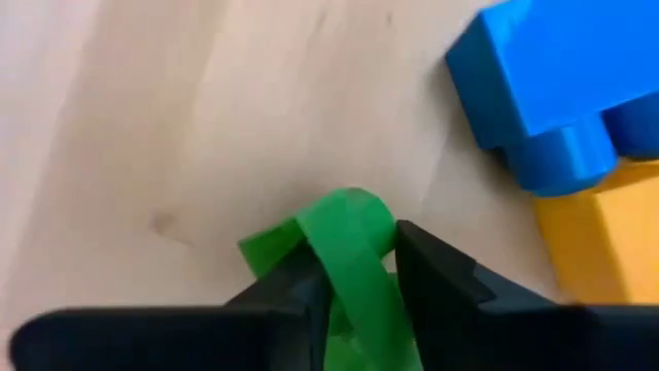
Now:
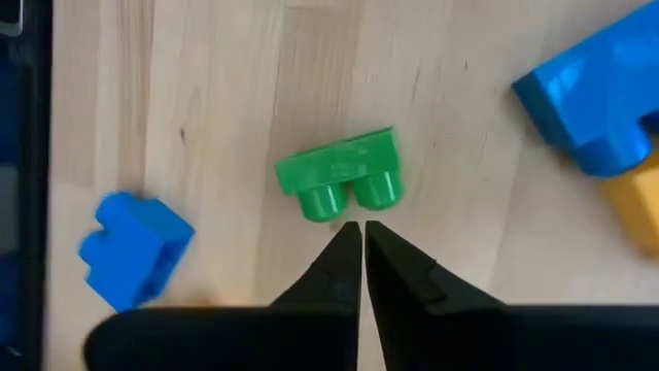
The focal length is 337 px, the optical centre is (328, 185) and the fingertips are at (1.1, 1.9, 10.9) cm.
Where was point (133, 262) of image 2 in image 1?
out of view
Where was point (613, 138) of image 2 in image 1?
[571, 133]
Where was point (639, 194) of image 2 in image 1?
[603, 221]
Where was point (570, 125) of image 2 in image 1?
[520, 101]
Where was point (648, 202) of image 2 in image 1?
[612, 234]
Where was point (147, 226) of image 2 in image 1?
out of view
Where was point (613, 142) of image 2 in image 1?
[571, 140]
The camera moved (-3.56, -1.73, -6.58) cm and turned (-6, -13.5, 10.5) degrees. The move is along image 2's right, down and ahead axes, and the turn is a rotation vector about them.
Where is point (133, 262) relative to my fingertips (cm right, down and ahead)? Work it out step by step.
Match in image 1: out of view, so can't triangulate
Depth by eye ≈ 20.8 cm
Right of the camera ≈ -12.2 cm
Down from the camera ≈ 4.8 cm
Offset = (right, down, depth) − fingertips = (-12.2, 4.8, 20.8) − (1.1, 1.9, 10.9) = (-13.3, 2.9, 9.9) cm
Between the fingers? no
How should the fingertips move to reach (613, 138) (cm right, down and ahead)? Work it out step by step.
Match in image 1: (571, 133)
Lens distortion: small
Without the rotation = (571, 133) rotated by (6, 13.5, -10.5) degrees = (709, 14)
Parallax in y = 14 − 138 = -124 px
Pixels from centre = 14 − 185 = -171 px
Depth = (focal length × move down − pixels from centre × move ahead) ÷ parallax = (337 × (-1.73) − (-171) × (-6.58)) ÷ (-124) = (-583.01 − 1125.18) ÷ (-124) = -1708.19 ÷ (-124) = 13.8 cm
Right of the camera ≈ 11.9 cm
Down from the camera ≈ -1.9 cm
Offset = (right, down, depth) − fingertips = (11.9, -1.9, 13.8) − (1.1, 1.9, 10.9) = (10.8, -3.8, 2.9) cm
Between the fingers? no
